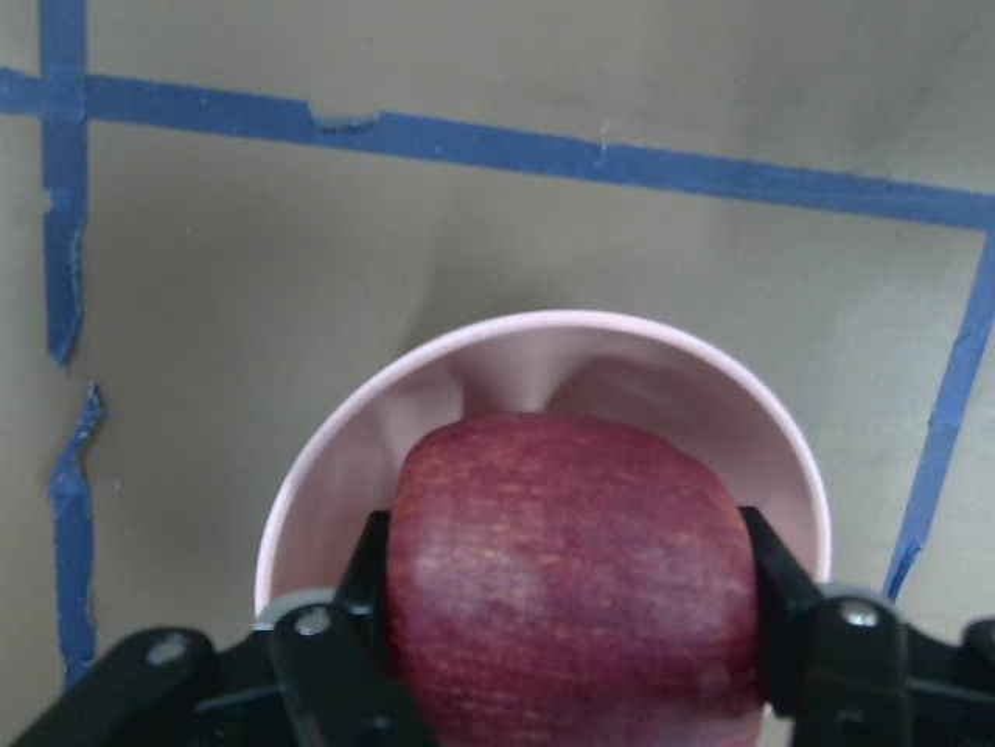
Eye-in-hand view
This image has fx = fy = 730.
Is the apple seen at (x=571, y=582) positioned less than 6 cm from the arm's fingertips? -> yes
